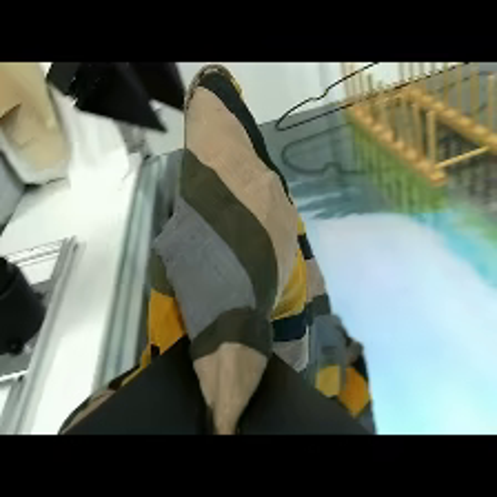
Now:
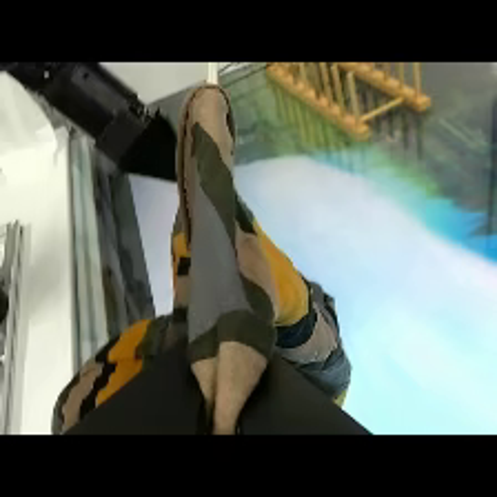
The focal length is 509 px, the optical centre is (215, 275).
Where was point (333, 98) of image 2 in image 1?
[412, 142]
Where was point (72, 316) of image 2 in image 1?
[104, 336]
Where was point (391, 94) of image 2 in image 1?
[476, 142]
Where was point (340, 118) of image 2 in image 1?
[415, 163]
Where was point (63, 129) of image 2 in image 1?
[137, 155]
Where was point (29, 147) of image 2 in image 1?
[102, 169]
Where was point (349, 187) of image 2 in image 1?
[415, 236]
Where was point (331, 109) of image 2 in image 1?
[407, 153]
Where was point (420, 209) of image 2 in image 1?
[495, 268]
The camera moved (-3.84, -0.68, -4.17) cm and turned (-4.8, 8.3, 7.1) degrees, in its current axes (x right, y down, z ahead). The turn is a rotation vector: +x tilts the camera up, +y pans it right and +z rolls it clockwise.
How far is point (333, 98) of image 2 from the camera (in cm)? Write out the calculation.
Match in image 1: (412, 142)
Lens distortion: small
Without the rotation = (412, 142) rotated by (4.8, -8.3, -7.1) degrees = (315, 83)
Parallax in x = 315 - 333 = -18 px
Pixels from centre = 315 - 215 = 100 px
Depth = (focal length * move right - pixels from centre * move ahead) / parallax = (509 * (-3.84) - 100 * (-4.17)) / (-18) = (-1954.56 - (-417)) / (-18) = -1537.56 / (-18) = 85.4 cm
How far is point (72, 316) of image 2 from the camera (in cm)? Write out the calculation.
Match in image 1: (104, 336)
Lens distortion: small
Without the rotation = (104, 336) rotated by (4.8, -8.3, -7.1) degrees = (31, 313)
Parallax in x = 31 - 72 = -41 px
Pixels from centre = 31 - 215 = -184 px
Depth = (focal length * move right - pixels from centre * move ahead) / parallax = (509 * (-3.84) - (-184) * (-4.17)) / (-41) = (-1954.56 - 767.28) / (-41) = -2721.84 / (-41) = 66.4 cm
